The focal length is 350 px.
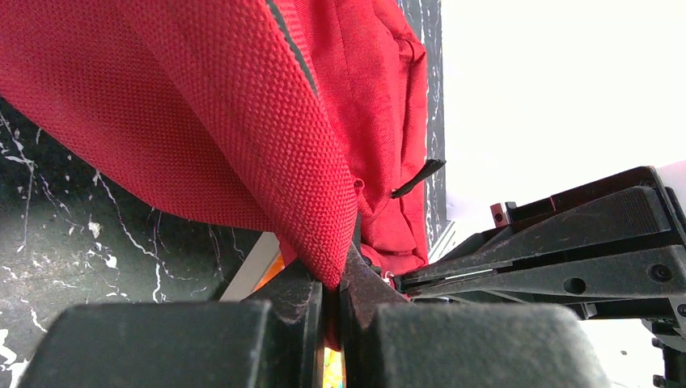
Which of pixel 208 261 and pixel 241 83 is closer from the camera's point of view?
pixel 241 83

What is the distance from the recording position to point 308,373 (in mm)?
62

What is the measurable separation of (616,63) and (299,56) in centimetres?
71.0

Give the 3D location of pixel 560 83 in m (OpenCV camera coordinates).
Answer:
(0.401, -0.204, 0.620)

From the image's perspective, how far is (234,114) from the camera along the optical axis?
78 millimetres

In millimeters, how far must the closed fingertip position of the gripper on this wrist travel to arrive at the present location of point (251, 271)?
159

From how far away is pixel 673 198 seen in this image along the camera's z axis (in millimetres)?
167

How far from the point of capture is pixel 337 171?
0.09 metres

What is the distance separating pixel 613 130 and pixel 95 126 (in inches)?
29.74

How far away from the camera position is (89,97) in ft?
0.36

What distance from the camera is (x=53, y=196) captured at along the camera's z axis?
0.17 metres

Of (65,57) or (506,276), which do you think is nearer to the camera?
(65,57)

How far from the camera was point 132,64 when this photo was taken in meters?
0.10

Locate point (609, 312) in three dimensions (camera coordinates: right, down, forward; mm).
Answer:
(149, 63, 188)

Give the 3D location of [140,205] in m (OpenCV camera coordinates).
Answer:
(-0.120, 0.005, 0.213)

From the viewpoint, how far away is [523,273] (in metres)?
0.18

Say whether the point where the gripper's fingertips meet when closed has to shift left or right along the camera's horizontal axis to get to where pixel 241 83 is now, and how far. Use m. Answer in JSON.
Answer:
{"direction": "left", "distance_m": 0.018}

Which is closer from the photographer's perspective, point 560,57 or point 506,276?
point 506,276

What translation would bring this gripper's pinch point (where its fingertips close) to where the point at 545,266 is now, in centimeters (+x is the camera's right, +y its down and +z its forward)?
(10.7, 1.7, 2.5)

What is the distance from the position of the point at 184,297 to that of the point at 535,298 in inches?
8.74

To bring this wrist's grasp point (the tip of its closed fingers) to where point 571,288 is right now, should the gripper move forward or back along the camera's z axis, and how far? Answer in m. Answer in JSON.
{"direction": "forward", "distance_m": 0.021}

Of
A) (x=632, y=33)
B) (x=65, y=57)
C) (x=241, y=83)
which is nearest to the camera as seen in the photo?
(x=241, y=83)

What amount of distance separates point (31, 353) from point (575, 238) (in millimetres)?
277

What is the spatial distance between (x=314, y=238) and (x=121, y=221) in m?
0.17

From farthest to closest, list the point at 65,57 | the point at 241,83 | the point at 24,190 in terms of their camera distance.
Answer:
the point at 24,190 > the point at 65,57 > the point at 241,83

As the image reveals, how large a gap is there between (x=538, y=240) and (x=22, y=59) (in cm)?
22.3

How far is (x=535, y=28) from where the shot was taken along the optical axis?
610mm
